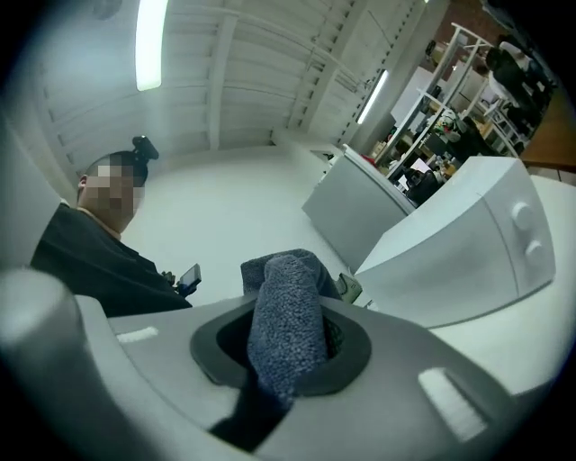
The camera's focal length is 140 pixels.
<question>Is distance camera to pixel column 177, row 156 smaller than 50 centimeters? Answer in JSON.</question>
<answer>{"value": false}</answer>
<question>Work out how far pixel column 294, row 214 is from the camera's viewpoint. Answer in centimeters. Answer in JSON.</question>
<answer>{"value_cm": 110.6}</answer>
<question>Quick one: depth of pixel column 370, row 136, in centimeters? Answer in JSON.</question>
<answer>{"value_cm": 255.2}</answer>
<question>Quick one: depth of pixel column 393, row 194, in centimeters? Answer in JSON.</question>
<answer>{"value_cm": 56.6}</answer>
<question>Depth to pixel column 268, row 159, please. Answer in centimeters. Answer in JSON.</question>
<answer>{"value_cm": 148.2}</answer>
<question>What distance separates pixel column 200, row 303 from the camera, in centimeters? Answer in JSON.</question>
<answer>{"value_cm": 58.7}</answer>
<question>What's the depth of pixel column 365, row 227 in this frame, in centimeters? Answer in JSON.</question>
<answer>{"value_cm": 70.9}</answer>
